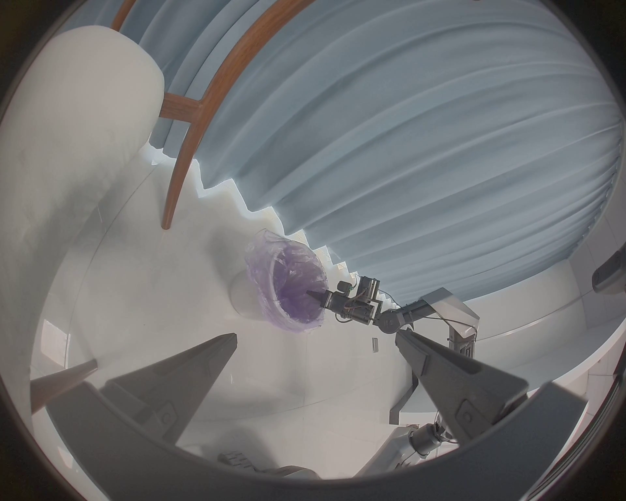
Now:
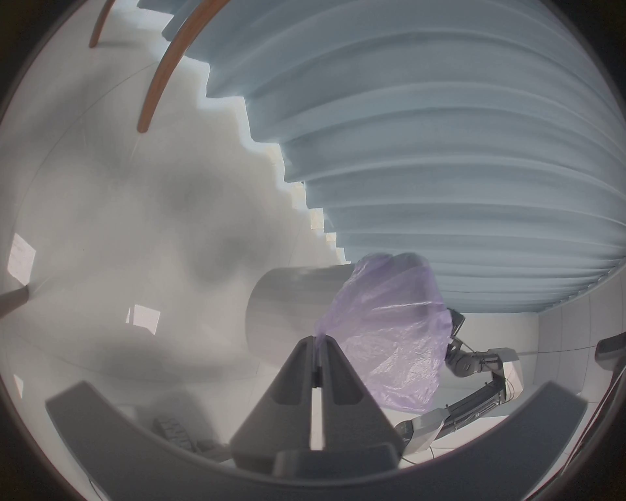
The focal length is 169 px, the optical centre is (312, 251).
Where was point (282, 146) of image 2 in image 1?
[274, 207]
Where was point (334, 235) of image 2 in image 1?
[343, 263]
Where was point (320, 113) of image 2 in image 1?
[293, 177]
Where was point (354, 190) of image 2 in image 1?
[344, 224]
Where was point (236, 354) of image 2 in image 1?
[282, 388]
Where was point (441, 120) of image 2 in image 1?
[389, 143]
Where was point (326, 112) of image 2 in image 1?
[298, 175]
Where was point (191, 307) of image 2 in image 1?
[237, 354]
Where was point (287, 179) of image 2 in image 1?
[286, 232]
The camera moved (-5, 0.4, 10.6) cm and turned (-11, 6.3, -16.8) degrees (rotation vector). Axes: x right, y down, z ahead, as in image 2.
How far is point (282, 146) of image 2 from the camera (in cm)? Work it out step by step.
Same point in image 1: (274, 207)
Lens distortion: too large to triangulate
Estimated depth ≈ 60.1 cm
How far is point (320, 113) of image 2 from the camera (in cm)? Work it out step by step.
Same point in image 1: (293, 177)
Lens distortion: too large to triangulate
Estimated depth ≈ 37.1 cm
